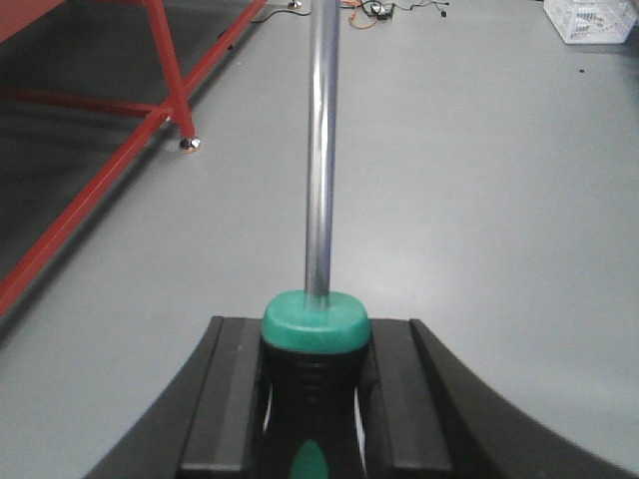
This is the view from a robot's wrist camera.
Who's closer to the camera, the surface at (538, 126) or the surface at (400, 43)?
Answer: Closer: the surface at (538, 126)
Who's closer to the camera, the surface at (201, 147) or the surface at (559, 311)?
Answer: Closer: the surface at (559, 311)
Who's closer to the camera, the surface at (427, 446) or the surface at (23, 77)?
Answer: Closer: the surface at (427, 446)
